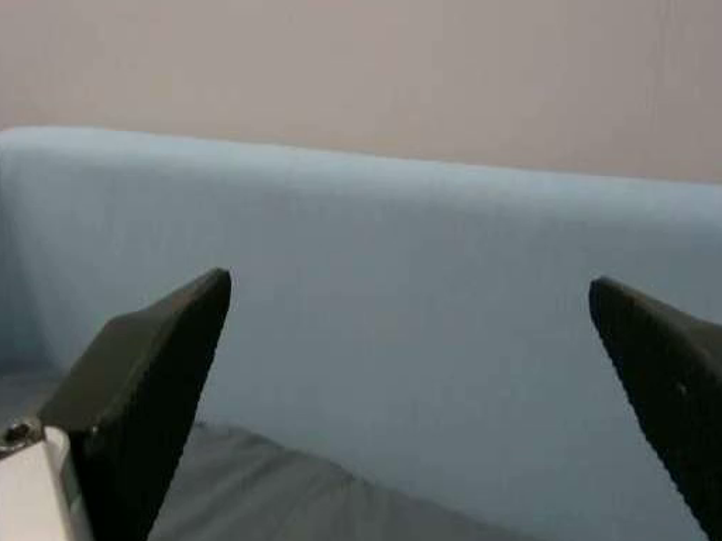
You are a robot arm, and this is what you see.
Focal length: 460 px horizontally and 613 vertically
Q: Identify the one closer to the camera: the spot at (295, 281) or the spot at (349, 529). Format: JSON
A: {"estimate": "spot at (349, 529)"}
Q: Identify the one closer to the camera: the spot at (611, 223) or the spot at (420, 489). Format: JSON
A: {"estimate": "spot at (611, 223)"}
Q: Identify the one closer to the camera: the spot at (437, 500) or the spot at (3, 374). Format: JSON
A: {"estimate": "spot at (437, 500)"}
